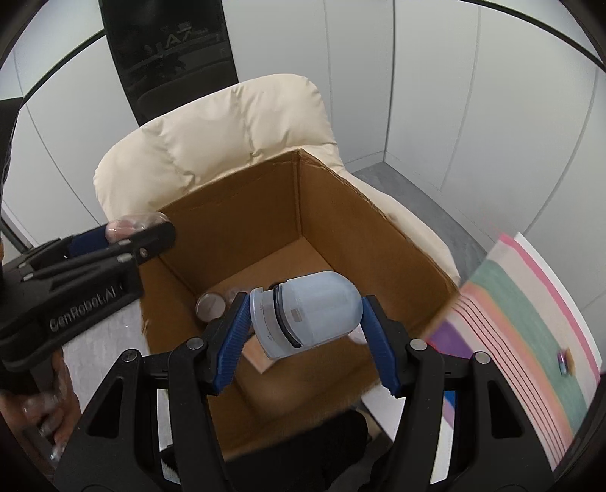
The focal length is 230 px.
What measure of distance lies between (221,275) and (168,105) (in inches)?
23.69

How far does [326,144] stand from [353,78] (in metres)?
0.64

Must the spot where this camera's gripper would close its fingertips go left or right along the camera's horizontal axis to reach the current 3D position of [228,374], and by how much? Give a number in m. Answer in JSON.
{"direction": "left", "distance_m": 0.029}

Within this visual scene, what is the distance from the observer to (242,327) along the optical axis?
0.10 metres

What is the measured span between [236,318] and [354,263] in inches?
10.93

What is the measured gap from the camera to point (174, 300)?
288 millimetres

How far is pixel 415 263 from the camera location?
0.23 m

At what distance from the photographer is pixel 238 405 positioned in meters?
0.26

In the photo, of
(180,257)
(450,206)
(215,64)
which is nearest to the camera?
(180,257)

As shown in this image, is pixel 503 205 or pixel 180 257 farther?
pixel 503 205

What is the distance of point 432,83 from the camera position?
0.70 metres

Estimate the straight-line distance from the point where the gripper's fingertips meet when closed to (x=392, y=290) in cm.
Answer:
19.5

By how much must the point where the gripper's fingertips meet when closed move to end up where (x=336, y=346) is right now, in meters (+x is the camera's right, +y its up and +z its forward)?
(0.052, -0.138, 0.220)

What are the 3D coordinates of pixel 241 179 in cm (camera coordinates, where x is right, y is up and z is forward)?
(-8.7, 8.4, 31.0)

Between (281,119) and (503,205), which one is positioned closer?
(281,119)

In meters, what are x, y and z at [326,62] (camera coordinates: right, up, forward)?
(0.089, 0.688, 0.712)

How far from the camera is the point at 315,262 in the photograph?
0.45 m

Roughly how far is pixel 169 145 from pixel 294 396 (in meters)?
0.49

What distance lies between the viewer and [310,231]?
0.44 meters

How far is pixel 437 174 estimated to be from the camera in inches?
38.00

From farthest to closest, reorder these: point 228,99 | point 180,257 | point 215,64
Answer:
point 215,64
point 228,99
point 180,257

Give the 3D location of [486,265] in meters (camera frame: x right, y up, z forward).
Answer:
(0.374, -0.053, 0.369)

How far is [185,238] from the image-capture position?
320 mm

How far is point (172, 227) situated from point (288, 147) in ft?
1.24

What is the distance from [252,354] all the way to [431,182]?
3.653 ft

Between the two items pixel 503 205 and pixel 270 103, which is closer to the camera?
pixel 270 103

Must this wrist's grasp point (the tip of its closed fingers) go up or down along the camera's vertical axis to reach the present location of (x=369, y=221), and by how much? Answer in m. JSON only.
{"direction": "up", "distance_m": 0.057}
